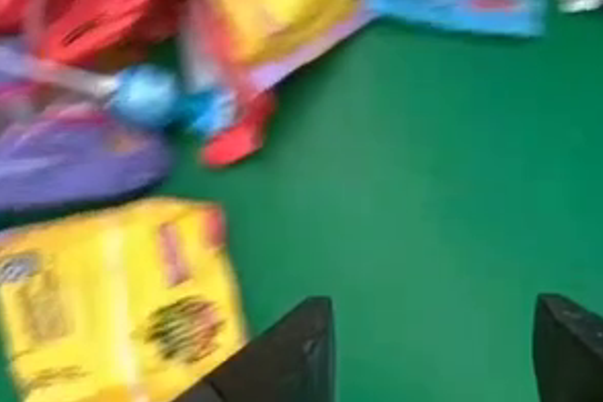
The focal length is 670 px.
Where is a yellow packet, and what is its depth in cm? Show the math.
Position in the image: (111, 279)
Endpoints: (4, 346), (237, 297)
Apparent size = sqrt((237 - 4)^2 + (346 - 297)^2) = 238 px
Actual size ≈ 7.8 cm
Distance = focal length * actual size / apparent size = 670 * 7.8 / 238 = 22.0 cm
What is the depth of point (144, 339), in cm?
22.1
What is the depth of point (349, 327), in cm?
23.4
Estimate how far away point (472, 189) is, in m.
0.251
